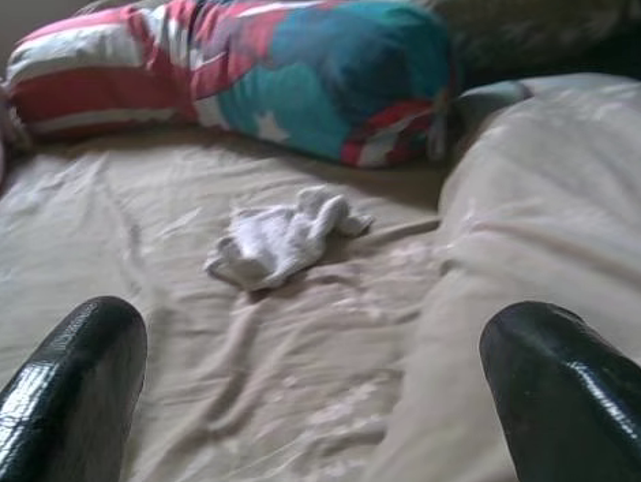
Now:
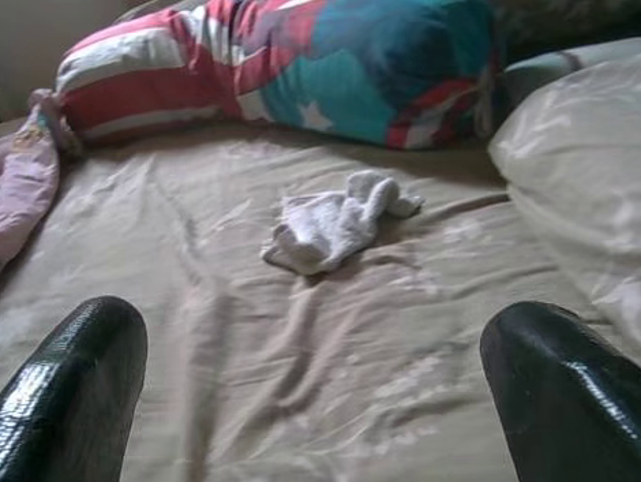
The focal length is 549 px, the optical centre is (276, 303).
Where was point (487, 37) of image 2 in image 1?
[444, 61]
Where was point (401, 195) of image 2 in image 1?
[351, 214]
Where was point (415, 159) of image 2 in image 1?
[367, 177]
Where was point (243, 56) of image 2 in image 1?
[201, 61]
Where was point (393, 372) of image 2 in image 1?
[328, 397]
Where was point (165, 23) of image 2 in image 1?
[124, 21]
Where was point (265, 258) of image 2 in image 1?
[209, 271]
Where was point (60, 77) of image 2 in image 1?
[11, 66]
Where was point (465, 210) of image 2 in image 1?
[413, 233]
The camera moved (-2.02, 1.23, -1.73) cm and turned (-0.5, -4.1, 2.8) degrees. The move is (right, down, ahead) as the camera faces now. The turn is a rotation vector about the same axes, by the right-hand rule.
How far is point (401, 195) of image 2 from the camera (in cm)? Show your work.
Same point in image 1: (351, 214)
Lens distortion: small
With the camera's turn undone = (351, 214) rotated by (0.5, 4.1, -2.8) degrees = (387, 203)
Shift in x = 387 - 401 = -14 px
Pixels from centre = 387 - 276 = 111 px
Depth = (focal length · move right - pixels from centre · move ahead) / shift = (549 · (-2.02) - 111 · (-1.73)) / (-14) = (-1108.98 - (-192.03)) / (-14) = -916.95 / (-14) = 65.5 cm
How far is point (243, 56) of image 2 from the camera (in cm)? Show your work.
Same point in image 1: (201, 61)
Lens distortion: small
With the camera's turn undone = (201, 61) rotated by (0.5, 4.1, -2.8) degrees = (229, 60)
Shift in x = 229 - 243 = -14 px
Pixels from centre = 229 - 276 = -47 px
Depth = (focal length · move right - pixels from centre · move ahead) / shift = (549 · (-2.02) - (-47) · (-1.73)) / (-14) = (-1108.98 - 81.31) / (-14) = -1190.29 / (-14) = 85.0 cm
